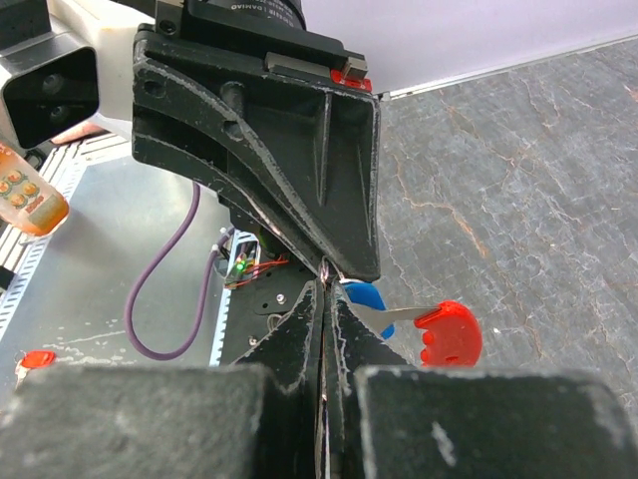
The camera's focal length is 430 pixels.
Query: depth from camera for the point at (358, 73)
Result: ~19.1 centimeters.
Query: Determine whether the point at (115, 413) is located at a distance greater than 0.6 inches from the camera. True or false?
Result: True.
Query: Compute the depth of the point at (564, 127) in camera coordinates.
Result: ~49.1 centimeters.
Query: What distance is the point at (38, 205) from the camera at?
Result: ~65.6 centimeters.
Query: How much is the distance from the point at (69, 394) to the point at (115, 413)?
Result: ~0.4 centimeters.
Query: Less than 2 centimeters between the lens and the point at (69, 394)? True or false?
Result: False.
